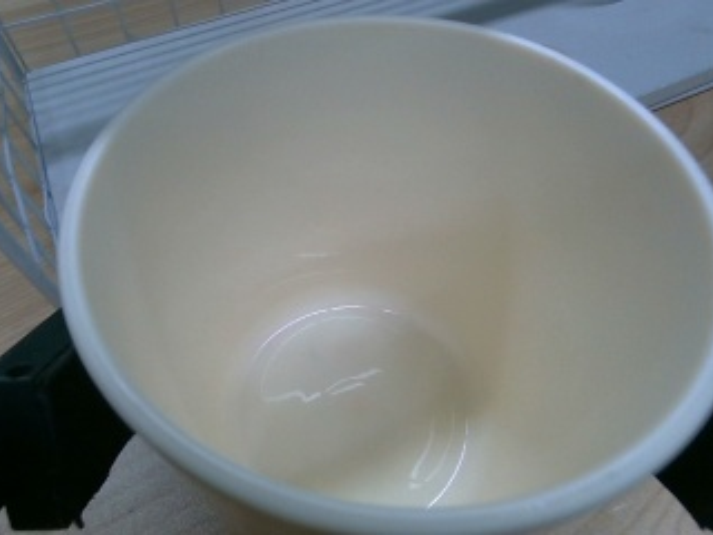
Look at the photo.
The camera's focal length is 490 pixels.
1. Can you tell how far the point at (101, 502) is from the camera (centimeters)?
Close to 12.8 cm.
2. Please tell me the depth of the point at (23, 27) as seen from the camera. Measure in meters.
Roughly 0.268 m.
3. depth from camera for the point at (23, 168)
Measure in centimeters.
20.3 cm or so.
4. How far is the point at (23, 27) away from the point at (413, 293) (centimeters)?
Around 29.2 cm, point to point.
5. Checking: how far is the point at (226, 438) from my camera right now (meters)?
Its depth is about 0.111 m.
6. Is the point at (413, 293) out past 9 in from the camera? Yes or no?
No.
